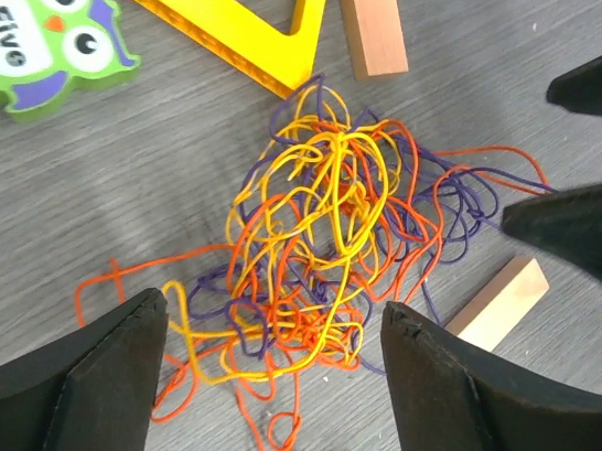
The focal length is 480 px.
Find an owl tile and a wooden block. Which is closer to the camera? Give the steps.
Owl tile: pixel (23, 39), depth ≈ 17.5 cm
Wooden block: pixel (514, 291), depth ≈ 27.9 cm
Comparison: 17.5 < 27.9
Closer to the camera: owl tile
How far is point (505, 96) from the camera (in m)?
0.289
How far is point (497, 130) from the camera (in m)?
0.287
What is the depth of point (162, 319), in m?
0.144
